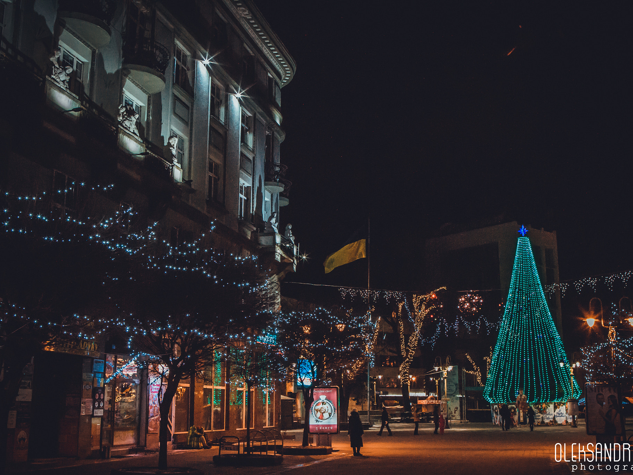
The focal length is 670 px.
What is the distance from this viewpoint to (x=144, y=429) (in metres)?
25.5

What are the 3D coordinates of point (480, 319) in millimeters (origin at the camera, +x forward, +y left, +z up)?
(70857, -17460, -8721)

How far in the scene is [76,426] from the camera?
21956 mm

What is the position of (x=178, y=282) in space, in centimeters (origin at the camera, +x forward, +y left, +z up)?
(1941, 401, -129)

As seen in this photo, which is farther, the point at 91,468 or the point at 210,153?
the point at 210,153

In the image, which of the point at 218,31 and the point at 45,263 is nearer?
the point at 45,263

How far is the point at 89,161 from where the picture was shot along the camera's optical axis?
73.5 feet

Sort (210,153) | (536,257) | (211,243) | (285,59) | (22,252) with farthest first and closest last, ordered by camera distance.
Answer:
(536,257) > (285,59) > (210,153) > (211,243) > (22,252)

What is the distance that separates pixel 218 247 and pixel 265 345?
4.98 metres

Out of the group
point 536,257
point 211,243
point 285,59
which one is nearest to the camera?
point 211,243

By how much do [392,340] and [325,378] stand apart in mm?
33315

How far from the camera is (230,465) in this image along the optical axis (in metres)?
19.8

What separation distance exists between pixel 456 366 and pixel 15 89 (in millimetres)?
49941

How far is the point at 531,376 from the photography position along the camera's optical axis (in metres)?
45.0

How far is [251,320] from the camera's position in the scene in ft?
68.1

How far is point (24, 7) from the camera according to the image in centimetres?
1986

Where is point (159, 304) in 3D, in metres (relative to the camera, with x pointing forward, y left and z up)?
(18.77, 4.42, -1.89)

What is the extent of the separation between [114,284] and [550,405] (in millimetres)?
43956

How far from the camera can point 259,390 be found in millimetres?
37385

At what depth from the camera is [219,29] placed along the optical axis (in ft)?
111

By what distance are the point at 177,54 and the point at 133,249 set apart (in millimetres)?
15550

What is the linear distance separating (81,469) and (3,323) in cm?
663

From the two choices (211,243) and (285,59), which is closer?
(211,243)
